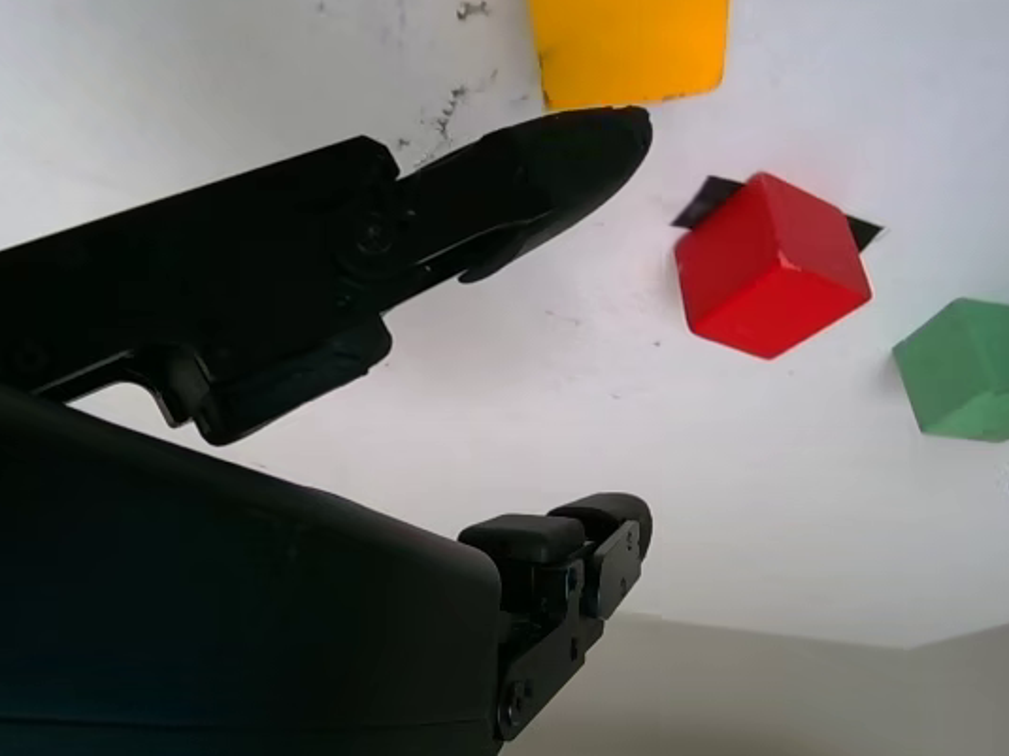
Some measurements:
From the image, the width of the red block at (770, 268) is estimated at 75 mm.
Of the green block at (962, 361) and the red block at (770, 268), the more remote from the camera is the green block.
